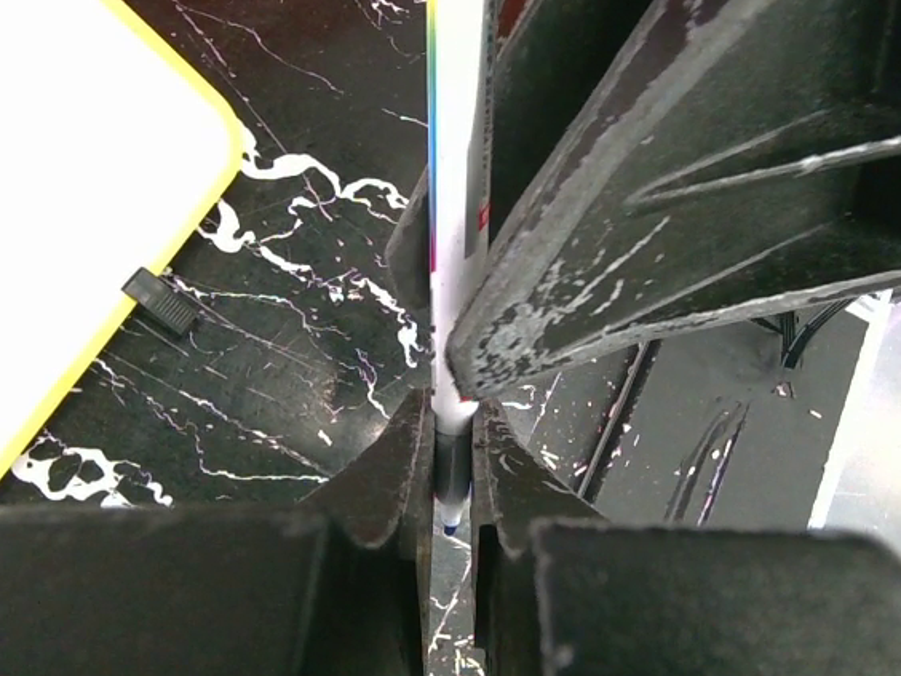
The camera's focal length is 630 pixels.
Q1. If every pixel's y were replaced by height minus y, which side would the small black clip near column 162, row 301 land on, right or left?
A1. left

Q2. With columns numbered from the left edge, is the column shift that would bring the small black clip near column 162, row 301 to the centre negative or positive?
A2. positive

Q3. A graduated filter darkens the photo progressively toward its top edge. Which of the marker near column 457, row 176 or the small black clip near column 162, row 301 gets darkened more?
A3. the marker

